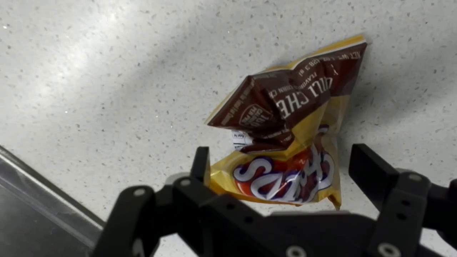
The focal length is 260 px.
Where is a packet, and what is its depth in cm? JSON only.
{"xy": [281, 111], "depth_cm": 15.0}
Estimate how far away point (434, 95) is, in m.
0.20
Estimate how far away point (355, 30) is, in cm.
18.1
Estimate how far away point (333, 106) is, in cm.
16.7
